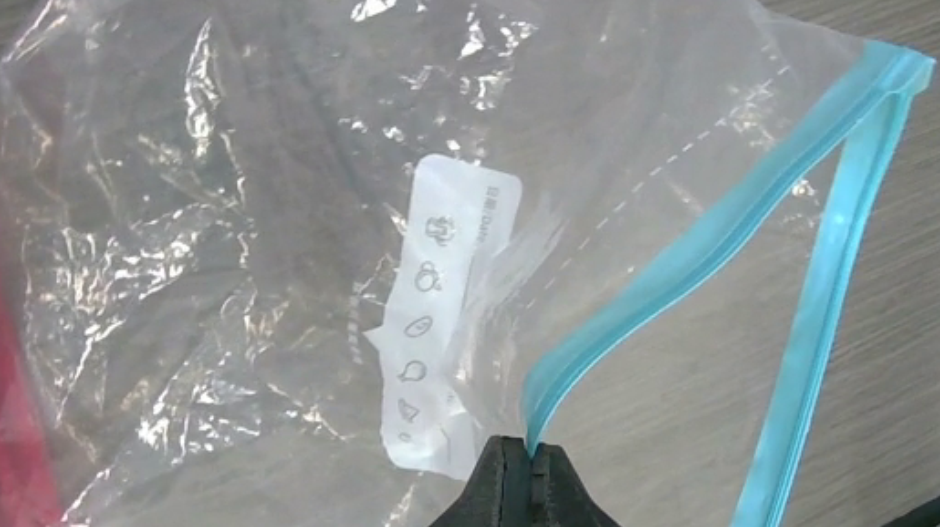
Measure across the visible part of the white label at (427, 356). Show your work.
Physical span: about 13.2 cm
Endpoints: (408, 468), (460, 162)
Span in pixels = sqrt((460 - 408)^2 + (468 - 162)^2) = 310 px
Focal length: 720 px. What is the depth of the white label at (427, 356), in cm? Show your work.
Distance = focal length * physical span / span in pixels = 720 * 13.2 / 310 = 30.7 cm
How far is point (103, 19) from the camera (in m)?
0.231
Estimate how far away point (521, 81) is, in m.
0.284
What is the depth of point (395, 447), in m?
0.310
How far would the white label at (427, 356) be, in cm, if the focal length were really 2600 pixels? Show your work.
Distance = focal length * physical span / span in pixels = 2600 * 13.2 / 310 = 110.7 cm
